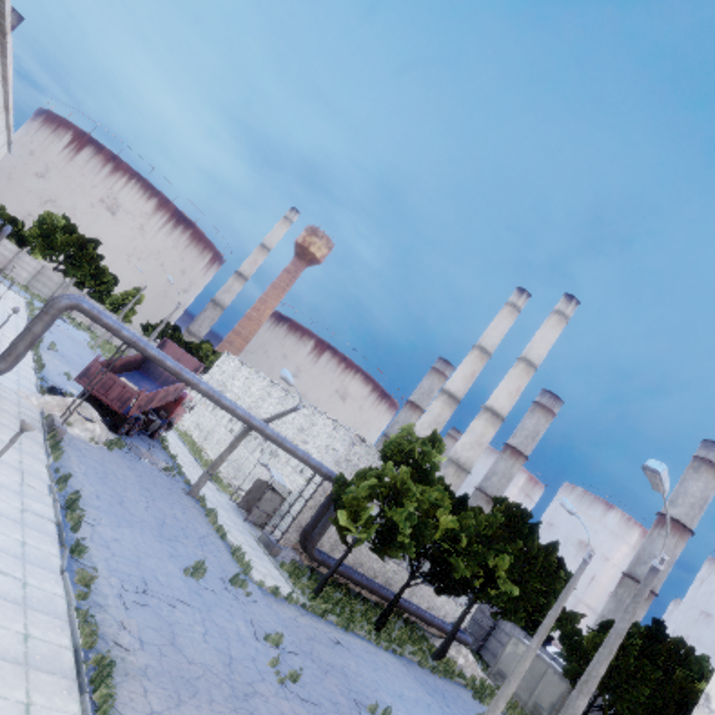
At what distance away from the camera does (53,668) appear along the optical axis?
1135 centimetres

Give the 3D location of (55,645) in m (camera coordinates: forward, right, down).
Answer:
(12.07, -5.98, 5.80)

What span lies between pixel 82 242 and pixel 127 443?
5437cm

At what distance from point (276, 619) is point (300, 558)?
12.6 m

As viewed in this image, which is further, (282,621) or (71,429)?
(71,429)

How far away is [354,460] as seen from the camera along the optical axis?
115ft

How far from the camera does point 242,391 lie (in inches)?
1933

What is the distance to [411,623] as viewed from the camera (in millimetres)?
37651

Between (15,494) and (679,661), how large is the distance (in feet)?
129

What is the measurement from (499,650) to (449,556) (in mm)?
20712

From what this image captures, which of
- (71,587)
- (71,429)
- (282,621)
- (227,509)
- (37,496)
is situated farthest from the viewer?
(227,509)

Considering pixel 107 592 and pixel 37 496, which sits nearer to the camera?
pixel 107 592

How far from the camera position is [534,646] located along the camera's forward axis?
2053 cm

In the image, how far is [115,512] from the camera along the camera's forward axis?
71.0 feet

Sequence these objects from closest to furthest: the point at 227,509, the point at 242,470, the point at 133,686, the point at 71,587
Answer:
1. the point at 133,686
2. the point at 71,587
3. the point at 227,509
4. the point at 242,470

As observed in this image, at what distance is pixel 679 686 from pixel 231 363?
139ft

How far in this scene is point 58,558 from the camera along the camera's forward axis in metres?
15.7

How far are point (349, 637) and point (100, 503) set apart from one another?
12.4 meters

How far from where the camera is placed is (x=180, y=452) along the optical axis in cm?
4180

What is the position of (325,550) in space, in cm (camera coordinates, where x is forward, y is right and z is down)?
(3525, -176, 1181)

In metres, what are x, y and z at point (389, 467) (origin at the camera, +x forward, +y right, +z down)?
(29.17, 1.74, 5.61)

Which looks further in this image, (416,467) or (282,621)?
(416,467)

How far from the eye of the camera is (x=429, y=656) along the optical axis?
33230mm
